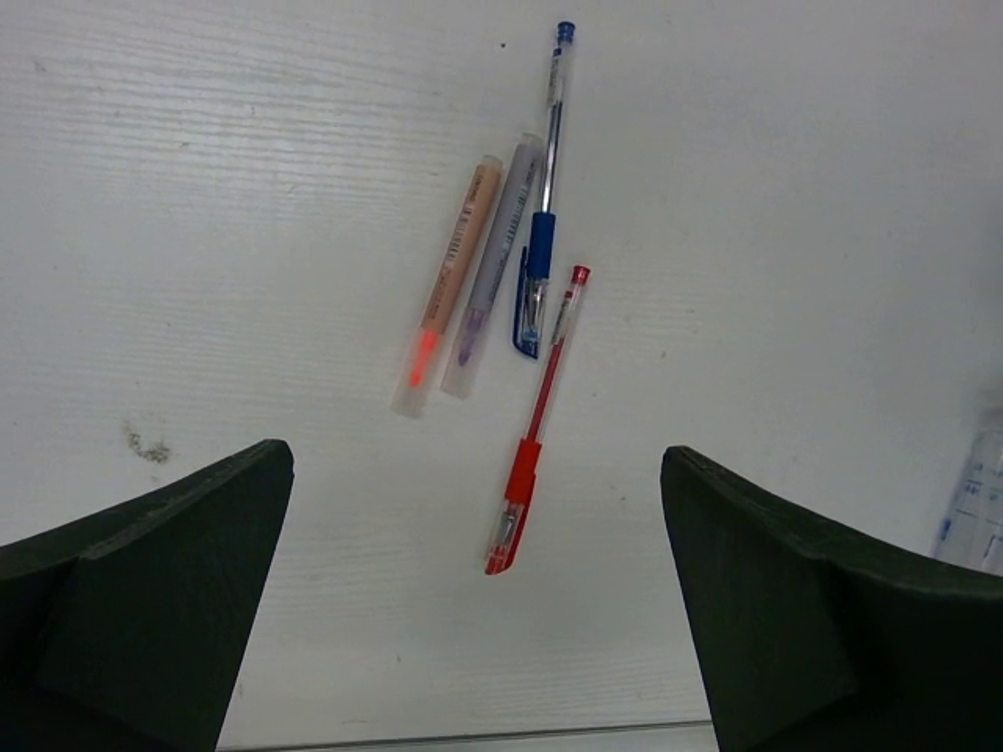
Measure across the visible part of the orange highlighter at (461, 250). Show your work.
Actual size ≈ 11.9 cm
Edges: (404, 412), (494, 158)
Size in the image = √((494 − 404)² + (412 − 158)²) = 269 px
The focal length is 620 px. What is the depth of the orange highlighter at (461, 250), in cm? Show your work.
Distance = focal length × actual size ÷ size in the image = 620 × 11.9 ÷ 269 = 27.4 cm
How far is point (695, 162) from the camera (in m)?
0.287
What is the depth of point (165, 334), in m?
0.254
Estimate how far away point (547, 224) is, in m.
0.272
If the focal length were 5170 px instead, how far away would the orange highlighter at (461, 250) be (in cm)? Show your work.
Distance = focal length × actual size ÷ size in the image = 5170 × 11.9 ÷ 269 = 228.7 cm
